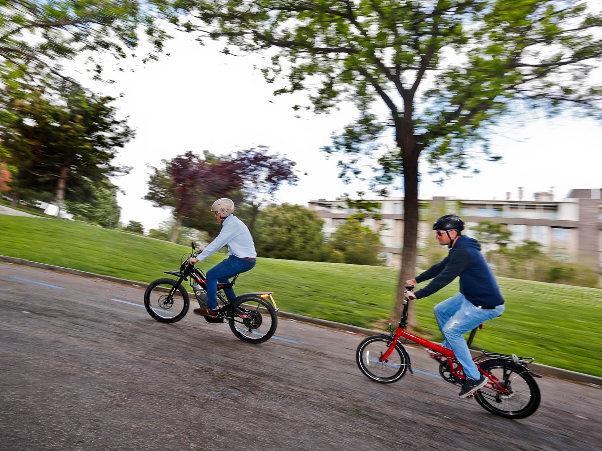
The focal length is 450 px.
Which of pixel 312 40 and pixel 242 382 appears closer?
pixel 242 382

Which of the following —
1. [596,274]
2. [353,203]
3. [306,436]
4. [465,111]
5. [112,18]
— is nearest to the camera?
[306,436]

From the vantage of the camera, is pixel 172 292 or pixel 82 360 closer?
pixel 82 360

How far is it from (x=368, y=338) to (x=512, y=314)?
11.0m

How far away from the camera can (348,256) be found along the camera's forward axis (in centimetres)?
4498

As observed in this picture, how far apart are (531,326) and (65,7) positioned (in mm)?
18257

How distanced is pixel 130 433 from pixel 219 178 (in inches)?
1030

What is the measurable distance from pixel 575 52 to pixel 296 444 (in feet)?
32.9

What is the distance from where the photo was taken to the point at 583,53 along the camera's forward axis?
9492 millimetres

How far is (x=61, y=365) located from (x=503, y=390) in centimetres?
474

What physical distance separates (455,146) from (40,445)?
937 centimetres

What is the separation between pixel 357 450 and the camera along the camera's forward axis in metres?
3.63

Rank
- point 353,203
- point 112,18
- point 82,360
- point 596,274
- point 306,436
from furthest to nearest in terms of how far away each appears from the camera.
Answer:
point 596,274 → point 112,18 → point 353,203 → point 82,360 → point 306,436

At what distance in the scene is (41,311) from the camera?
22.6 ft

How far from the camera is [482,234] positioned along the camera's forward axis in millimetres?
47871

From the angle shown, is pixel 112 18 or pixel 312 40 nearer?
pixel 312 40

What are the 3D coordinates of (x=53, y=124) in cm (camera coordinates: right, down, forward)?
(-1658, -674, 2986)

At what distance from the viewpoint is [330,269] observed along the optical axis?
2423 cm

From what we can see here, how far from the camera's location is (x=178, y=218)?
3206 centimetres

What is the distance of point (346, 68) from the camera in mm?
10775

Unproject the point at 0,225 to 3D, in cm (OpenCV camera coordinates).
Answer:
(-1381, -2, 2047)

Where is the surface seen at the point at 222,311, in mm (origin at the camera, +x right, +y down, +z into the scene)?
(-1246, 1367, 7072)

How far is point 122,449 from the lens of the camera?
3092 millimetres
